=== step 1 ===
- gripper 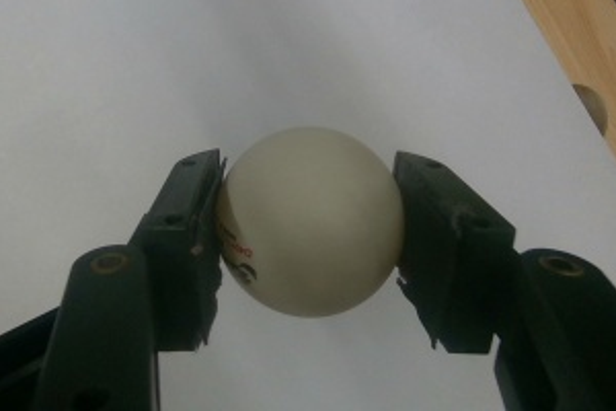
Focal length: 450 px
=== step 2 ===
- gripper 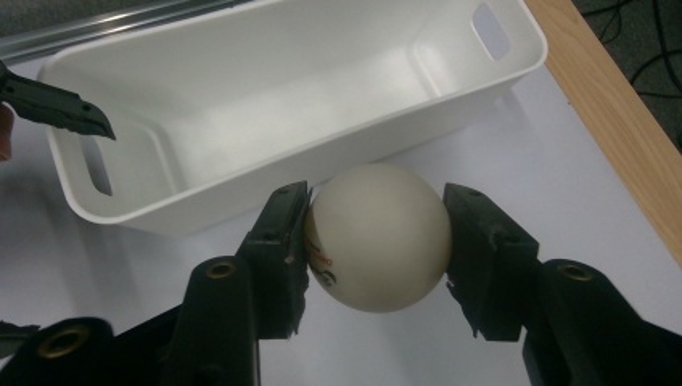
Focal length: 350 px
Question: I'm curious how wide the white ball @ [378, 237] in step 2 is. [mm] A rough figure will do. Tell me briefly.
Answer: 35 mm, roughly.

